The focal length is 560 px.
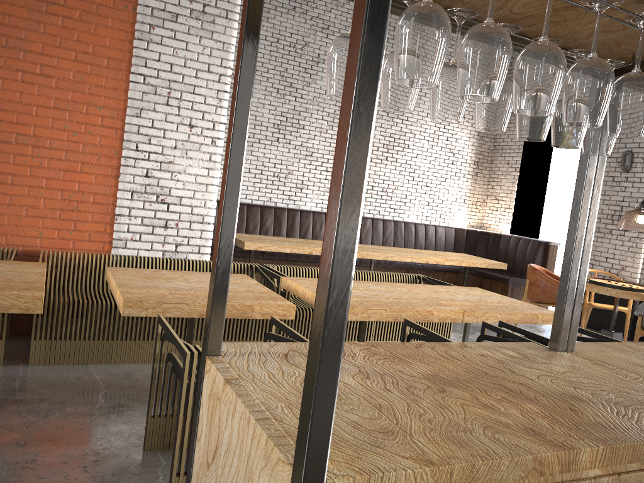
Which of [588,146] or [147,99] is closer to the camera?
[588,146]

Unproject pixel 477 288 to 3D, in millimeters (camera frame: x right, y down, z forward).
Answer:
(1441, 547, 5182)

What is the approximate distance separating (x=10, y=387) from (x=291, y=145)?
6202mm

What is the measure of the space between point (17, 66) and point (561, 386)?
435 centimetres

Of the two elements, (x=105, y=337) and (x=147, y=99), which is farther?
(x=147, y=99)

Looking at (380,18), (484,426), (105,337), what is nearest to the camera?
(380,18)

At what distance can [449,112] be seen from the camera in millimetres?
1368

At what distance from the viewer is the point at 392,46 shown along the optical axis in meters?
9.61

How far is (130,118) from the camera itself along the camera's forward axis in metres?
4.59

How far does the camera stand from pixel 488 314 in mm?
4063

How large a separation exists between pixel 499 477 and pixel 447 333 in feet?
15.1

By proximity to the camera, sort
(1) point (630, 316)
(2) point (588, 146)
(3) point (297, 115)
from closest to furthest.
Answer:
1. (2) point (588, 146)
2. (1) point (630, 316)
3. (3) point (297, 115)

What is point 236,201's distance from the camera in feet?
4.29

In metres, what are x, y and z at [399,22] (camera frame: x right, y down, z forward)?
(0.14, -0.37, 1.00)

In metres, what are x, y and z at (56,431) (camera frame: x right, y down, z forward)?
(-1.43, 1.08, 3.00)

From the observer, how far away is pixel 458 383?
1.37m

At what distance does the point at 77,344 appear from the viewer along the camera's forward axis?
399 centimetres

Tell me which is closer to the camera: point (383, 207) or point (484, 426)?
point (484, 426)

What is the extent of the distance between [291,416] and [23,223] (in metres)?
4.06

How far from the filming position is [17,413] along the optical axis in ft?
10.3

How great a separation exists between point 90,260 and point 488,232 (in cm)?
735

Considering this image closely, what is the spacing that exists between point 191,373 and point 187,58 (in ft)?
10.5

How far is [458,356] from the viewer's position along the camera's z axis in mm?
1620
